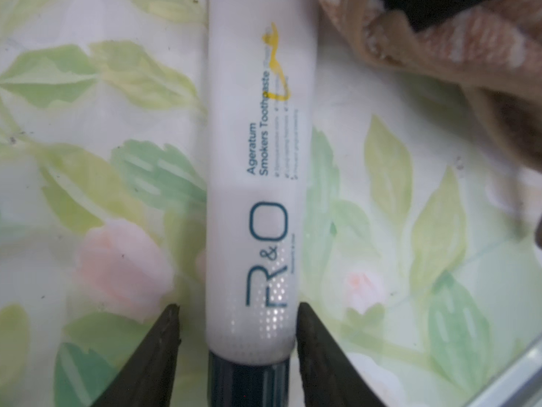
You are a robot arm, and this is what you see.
What's the hand-relative offset to the toothpaste tube seen at (257, 149)?
=> Move the gripper 0.5 centimetres to the right, 5.8 centimetres up and 2.1 centimetres forward.
